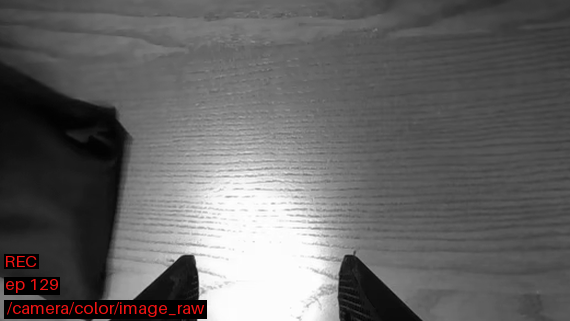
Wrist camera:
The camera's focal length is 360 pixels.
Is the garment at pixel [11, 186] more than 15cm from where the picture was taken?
yes
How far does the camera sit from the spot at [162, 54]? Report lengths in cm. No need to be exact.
25cm
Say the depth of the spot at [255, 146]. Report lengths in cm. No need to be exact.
26cm
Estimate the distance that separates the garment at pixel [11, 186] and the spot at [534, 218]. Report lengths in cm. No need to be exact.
38cm
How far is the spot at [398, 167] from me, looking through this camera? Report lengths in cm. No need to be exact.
25cm
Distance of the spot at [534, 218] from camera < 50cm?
yes
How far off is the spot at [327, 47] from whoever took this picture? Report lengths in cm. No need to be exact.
24cm
